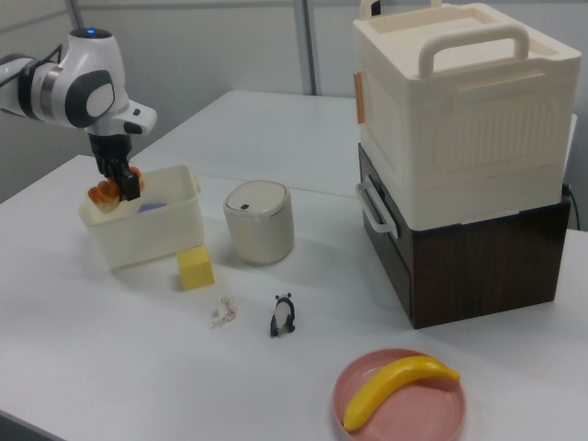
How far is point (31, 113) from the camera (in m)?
0.92
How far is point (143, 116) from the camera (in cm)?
103.2
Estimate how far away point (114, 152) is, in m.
1.06
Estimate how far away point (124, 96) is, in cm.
101.5
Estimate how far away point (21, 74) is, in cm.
89.3
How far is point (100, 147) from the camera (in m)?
1.05
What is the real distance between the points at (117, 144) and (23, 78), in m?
0.21
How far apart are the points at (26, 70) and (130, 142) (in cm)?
23.4
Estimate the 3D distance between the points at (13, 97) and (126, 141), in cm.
21.6
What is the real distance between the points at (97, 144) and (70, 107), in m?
0.17
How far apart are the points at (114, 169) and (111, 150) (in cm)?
5.6
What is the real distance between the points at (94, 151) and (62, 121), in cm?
15.6
